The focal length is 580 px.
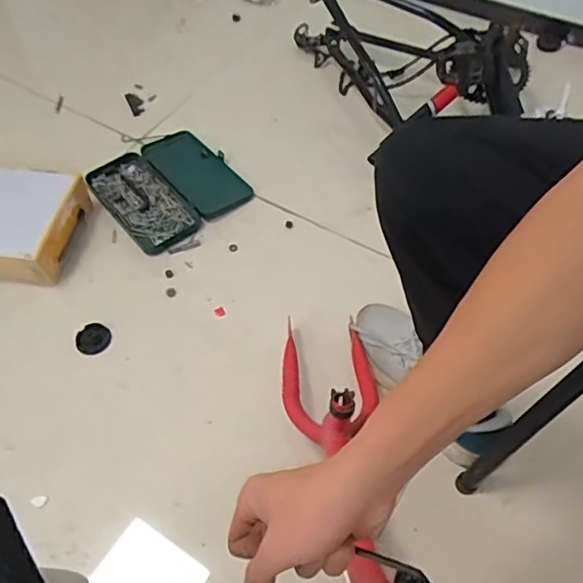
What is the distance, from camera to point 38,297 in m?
0.983

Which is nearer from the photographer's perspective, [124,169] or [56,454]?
[56,454]

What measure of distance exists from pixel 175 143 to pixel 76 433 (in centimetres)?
61.7

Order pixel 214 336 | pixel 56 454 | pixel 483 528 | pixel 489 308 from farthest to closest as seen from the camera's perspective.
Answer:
pixel 214 336, pixel 56 454, pixel 483 528, pixel 489 308

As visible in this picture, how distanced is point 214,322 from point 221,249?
14.8 centimetres

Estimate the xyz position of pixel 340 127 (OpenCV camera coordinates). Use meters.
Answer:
(0.132, -0.441, 1.566)

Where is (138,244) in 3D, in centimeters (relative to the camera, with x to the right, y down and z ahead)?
(-27.6, -8.4, 104.9)

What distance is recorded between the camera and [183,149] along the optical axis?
46.60 inches

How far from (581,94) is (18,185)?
118.3 cm

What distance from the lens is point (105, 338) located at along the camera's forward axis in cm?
93.8

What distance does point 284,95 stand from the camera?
145.0cm

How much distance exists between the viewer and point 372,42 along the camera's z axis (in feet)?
4.216

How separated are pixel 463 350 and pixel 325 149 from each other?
126.5 cm

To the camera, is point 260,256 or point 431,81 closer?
point 260,256

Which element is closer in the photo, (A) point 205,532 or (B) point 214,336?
(A) point 205,532

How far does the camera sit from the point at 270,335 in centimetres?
94.9

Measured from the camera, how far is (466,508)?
770 millimetres

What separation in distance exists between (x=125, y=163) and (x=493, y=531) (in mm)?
900

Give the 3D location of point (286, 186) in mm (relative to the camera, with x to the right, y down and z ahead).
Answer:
(-12, -272, 1501)

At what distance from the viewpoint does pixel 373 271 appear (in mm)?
993

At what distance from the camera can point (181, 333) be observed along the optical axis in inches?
37.50

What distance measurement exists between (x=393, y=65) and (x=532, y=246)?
109.9 cm

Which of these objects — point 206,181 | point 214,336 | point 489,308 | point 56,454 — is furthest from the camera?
point 206,181
